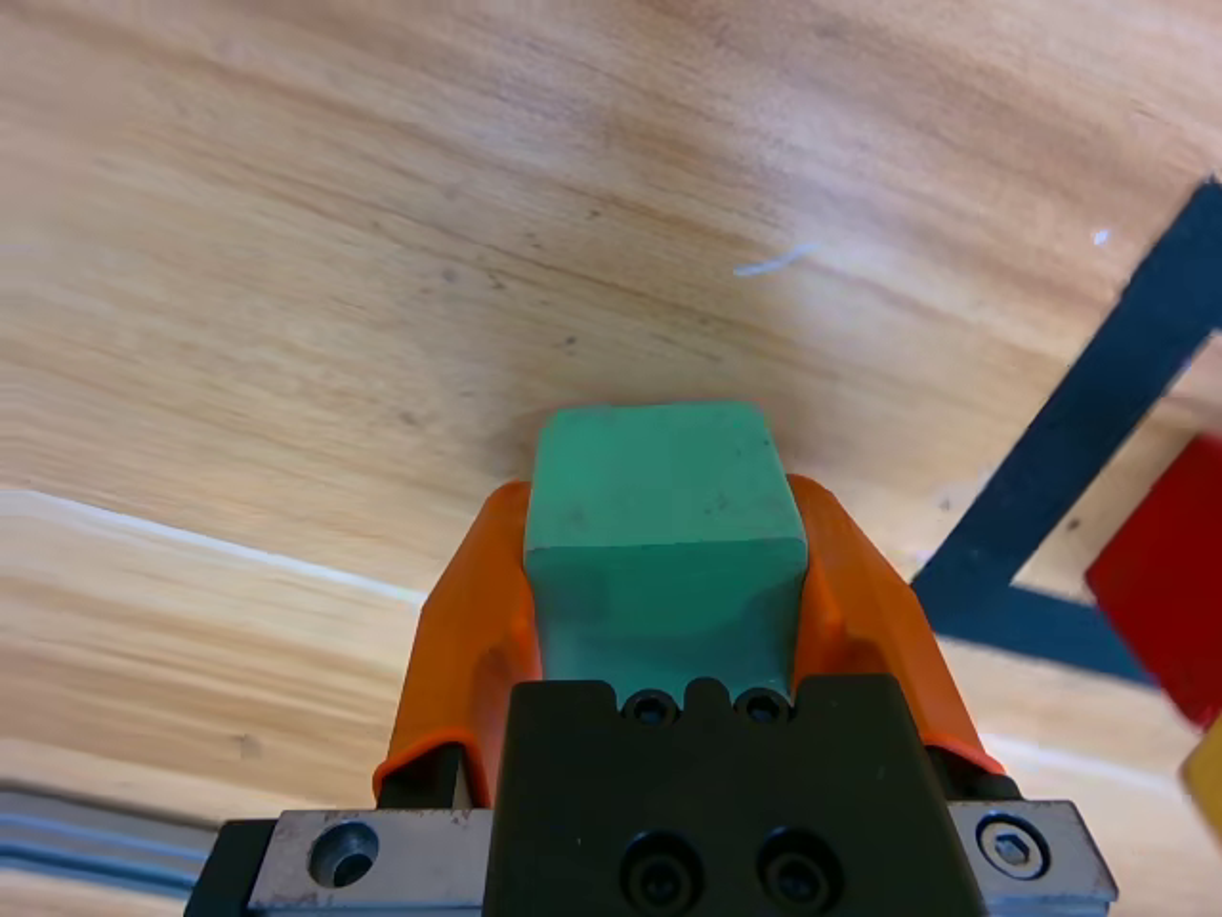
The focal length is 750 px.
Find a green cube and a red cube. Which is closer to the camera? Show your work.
Green cube: at (659, 545), depth ≈ 10.8 cm
Red cube: at (1165, 575), depth ≈ 14.3 cm
Compare the depths: 10.8 < 14.3
Closer: green cube
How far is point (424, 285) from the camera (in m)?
0.13
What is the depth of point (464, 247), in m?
0.13
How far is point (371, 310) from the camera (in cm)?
13.4
